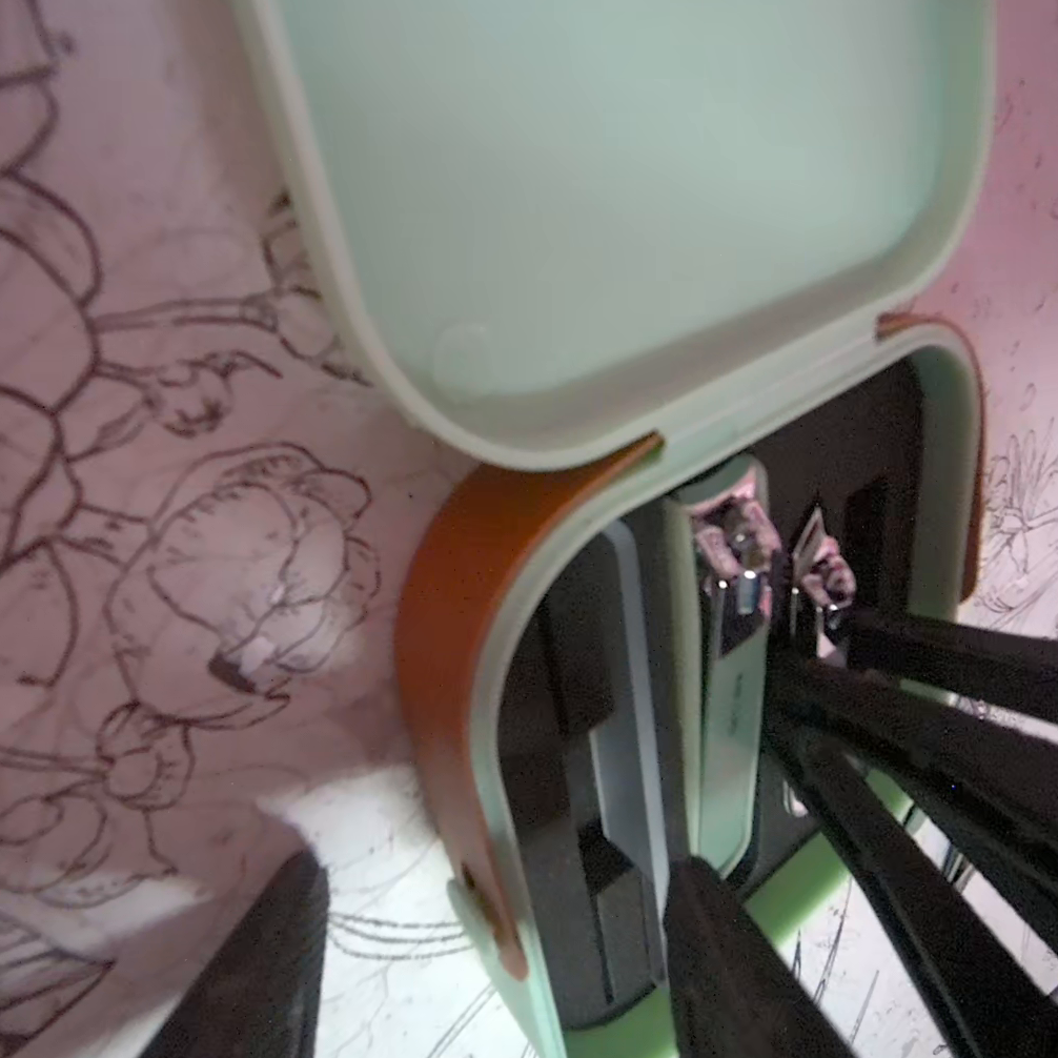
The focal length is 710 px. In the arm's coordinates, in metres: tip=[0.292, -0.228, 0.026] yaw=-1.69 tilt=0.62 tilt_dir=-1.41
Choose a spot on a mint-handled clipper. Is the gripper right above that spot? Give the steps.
Mint-handled clipper: at (720, 531)
Where the gripper would land: (501, 896)
Gap right in the picture ≈ 0.036 m
Gap up in the picture ≈ 0.043 m
Picture right, in the arm's axes = (cos(yaw), sin(yaw)) = (cos(-1.69), sin(-1.69)) = (-0.119, -0.993)
Picture up, in the arm's axes = (-sin(yaw), cos(yaw)) = (0.993, -0.119)
Move = gap right · picture right + gap up · picture up = 0.036 · (-0.119, -0.993) + 0.043 · (0.993, -0.119) = (0.038, -0.041) m
Goal = tip + move = (0.292, -0.228) + (0.038, -0.041) = (0.330, -0.269) m
Length of the move = √(0.038² + (-0.041)²) = 0.056 m
Lined up (within 0.02 m)? 0.056 ≥ 0.02, so no
